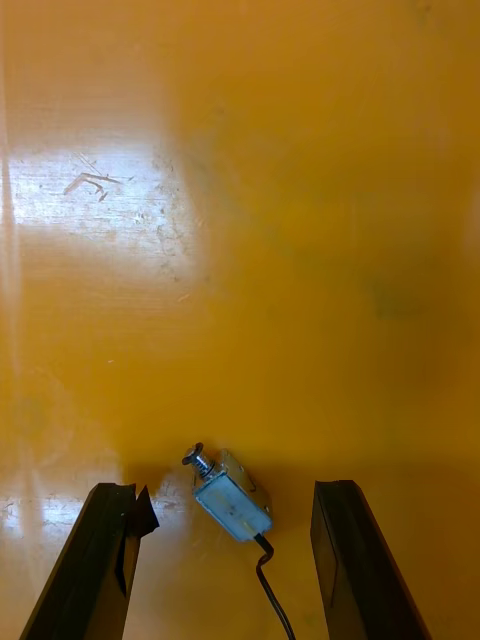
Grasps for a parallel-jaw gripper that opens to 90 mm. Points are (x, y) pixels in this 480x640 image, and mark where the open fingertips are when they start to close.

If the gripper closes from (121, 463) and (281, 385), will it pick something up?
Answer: No

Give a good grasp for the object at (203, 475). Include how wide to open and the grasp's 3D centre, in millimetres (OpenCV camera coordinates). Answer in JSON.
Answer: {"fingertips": [[192, 532], [294, 464]], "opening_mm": 35, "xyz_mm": [3, 52, 108]}

